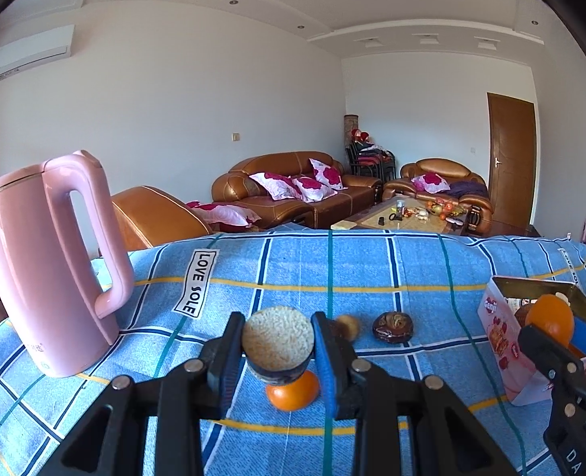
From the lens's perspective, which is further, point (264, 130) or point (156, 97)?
point (264, 130)

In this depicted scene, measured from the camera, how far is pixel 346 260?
28.8 centimetres

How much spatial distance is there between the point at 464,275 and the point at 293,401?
260 millimetres

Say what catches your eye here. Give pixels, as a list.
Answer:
- pink kettle (43, 263)

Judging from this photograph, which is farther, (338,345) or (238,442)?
(238,442)

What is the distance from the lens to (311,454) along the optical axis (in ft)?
0.376

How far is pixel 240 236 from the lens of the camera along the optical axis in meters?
0.331

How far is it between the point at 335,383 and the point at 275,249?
0.241 metres

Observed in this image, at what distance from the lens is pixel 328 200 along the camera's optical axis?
2448 millimetres

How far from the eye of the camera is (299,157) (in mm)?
2981

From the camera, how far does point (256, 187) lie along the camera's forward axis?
2.290 m

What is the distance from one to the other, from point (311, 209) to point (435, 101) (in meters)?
3.137

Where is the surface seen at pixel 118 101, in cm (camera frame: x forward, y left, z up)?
(146.1, 144.2, 121.5)

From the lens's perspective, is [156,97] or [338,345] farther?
[156,97]

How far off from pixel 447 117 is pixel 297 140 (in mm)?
2535

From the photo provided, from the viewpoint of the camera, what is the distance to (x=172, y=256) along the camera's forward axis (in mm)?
307

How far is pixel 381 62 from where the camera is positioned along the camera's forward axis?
10.979 ft

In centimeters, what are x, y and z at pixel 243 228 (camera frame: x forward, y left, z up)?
(131.2, 26.6, 5.4)
